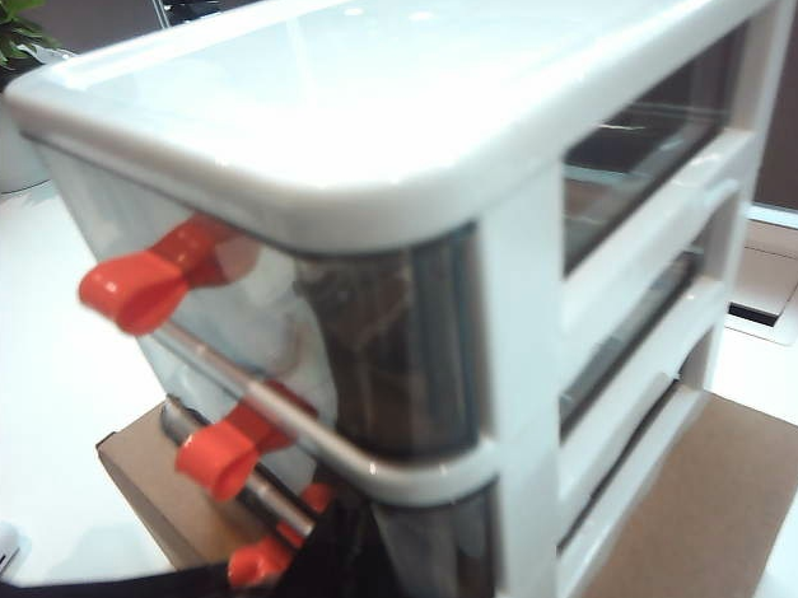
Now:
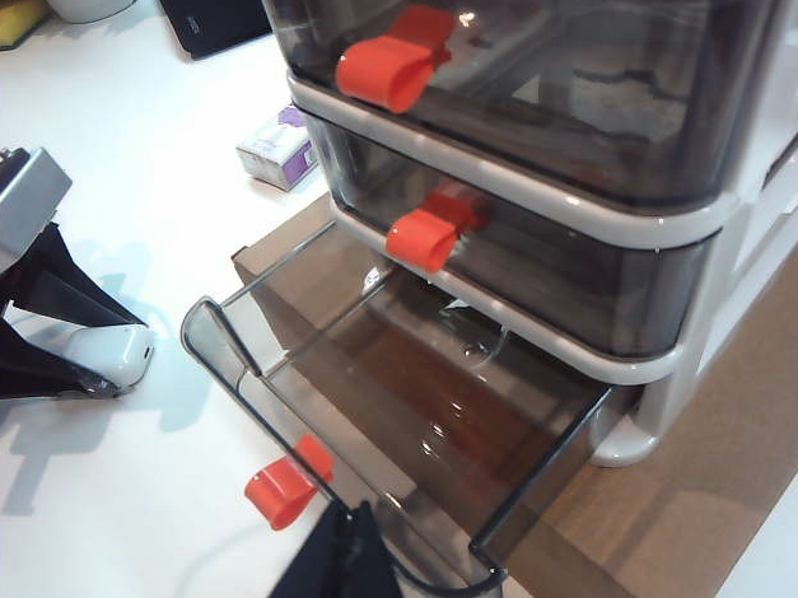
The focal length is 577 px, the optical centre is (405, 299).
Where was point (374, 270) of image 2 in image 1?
hidden
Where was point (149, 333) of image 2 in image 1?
[12, 533]
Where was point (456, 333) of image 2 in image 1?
hidden
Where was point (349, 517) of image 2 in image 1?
on the gripper
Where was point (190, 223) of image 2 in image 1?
[79, 398]
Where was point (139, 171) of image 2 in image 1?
[34, 343]
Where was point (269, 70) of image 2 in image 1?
hidden
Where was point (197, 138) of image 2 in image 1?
hidden
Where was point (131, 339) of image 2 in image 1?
out of view
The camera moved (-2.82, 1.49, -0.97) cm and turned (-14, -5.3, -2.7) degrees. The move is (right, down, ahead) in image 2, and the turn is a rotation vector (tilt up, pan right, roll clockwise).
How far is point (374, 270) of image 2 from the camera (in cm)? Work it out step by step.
In image 1: hidden, so can't triangulate
Depth ≈ 25.9 cm
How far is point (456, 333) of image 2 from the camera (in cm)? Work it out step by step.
In image 1: hidden, so can't triangulate
Depth ≈ 22.9 cm
